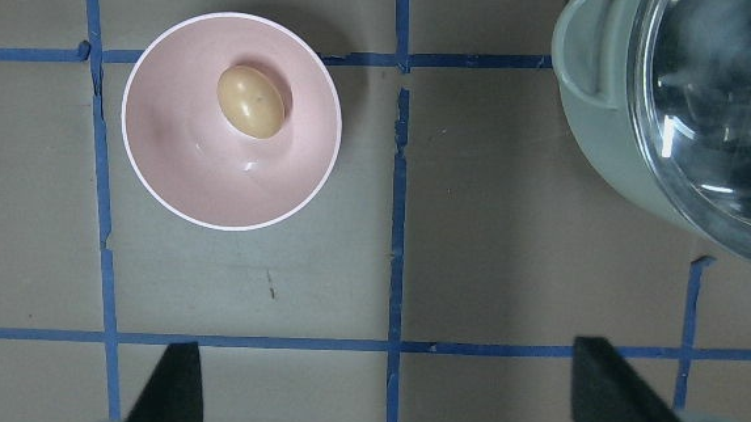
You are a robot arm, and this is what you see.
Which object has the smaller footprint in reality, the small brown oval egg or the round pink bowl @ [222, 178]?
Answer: small brown oval egg
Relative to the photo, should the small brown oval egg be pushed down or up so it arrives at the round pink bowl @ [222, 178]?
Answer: down
